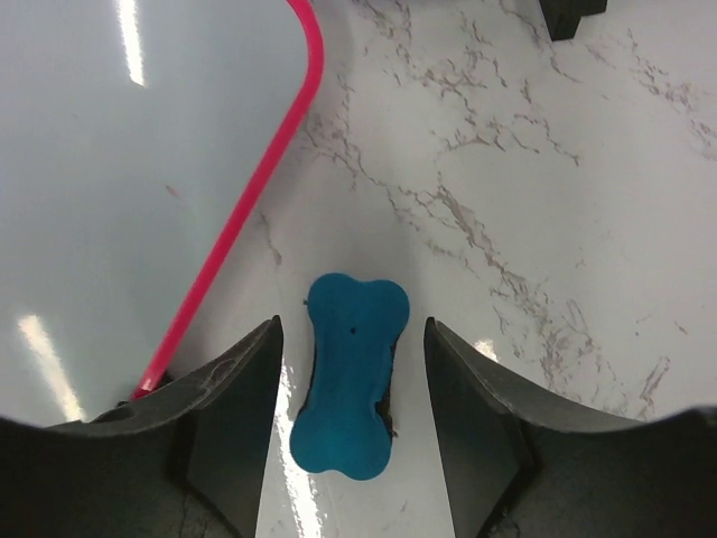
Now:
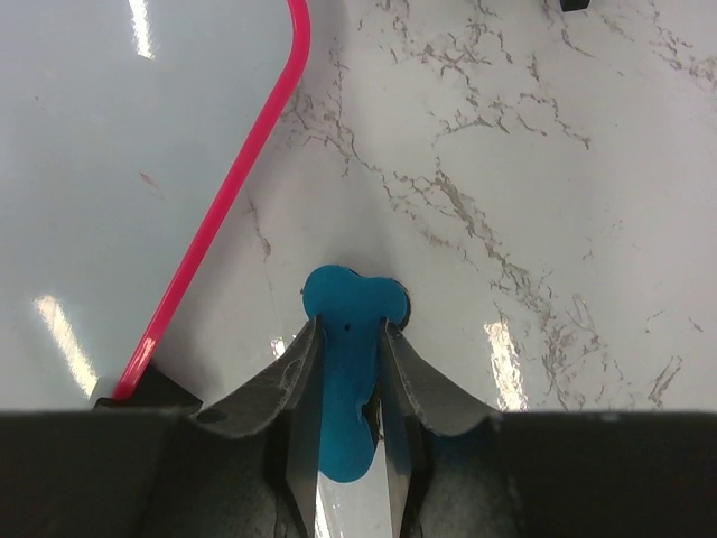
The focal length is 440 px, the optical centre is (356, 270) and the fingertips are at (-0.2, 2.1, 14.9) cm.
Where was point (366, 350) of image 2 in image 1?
[374, 351]
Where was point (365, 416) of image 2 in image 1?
[379, 413]
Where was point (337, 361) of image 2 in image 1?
[346, 362]
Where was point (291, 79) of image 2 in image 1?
[306, 99]
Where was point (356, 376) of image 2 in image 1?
[367, 375]
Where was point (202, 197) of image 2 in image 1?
[221, 209]
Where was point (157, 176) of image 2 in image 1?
[181, 189]
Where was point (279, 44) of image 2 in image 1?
[294, 68]
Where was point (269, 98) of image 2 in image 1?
[286, 116]
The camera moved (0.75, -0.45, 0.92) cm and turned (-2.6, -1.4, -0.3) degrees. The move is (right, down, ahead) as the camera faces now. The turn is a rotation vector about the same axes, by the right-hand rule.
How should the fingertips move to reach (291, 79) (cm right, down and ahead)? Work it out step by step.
In image 1: (306, 99)
Lens distortion: small
Without the rotation = (306, 99) rotated by (2.6, 1.4, 0.3) degrees = (317, 76)
Parallax in x = 317 - 291 = 26 px
Pixels from centre = 317 - 356 = -39 px
Depth = (focal length · move right - pixels from centre · move ahead) / parallax = (440 · 0.75 - (-39) · 0.92) / 26 = (330 - (-35.88)) / 26 = 365.88 / 26 = 14.1 cm
Right of the camera = (x - centre x) · depth / focal length = (291 - 356) · 14.1 / 440 = -2.1 cm
Down from the camera = (y - centre y) · depth / focal length = (79 - 270) · 14.1 / 440 = -6.1 cm
Offset = (right, down, depth) - fingertips = (-2.1, -6.1, 14.1) - (-0.2, 2.1, 14.9) = (-1.9, -8.2, -0.8) cm
Is that point where the fingertips would close? no
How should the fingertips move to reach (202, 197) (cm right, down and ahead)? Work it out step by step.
In image 1: (221, 209)
Lens distortion: small
Without the rotation = (221, 209) rotated by (2.6, 1.4, 0.3) degrees = (232, 188)
Parallax in x = 232 - 202 = 30 px
Pixels from centre = 232 - 356 = -124 px
Depth = (focal length · move right - pixels from centre · move ahead) / parallax = (440 · 0.75 - (-124) · 0.92) / 30 = (330 - (-114.08)) / 30 = 444.08 / 30 = 14.8 cm
Right of the camera = (x - centre x) · depth / focal length = (202 - 356) · 14.8 / 440 = -5.2 cm
Down from the camera = (y - centre y) · depth / focal length = (197 - 270) · 14.8 / 440 = -2.5 cm
Offset = (right, down, depth) - fingertips = (-5.2, -2.5, 14.8) - (-0.2, 2.1, 14.9) = (-5.0, -4.6, -0.1) cm
Is that point where the fingertips would close? no
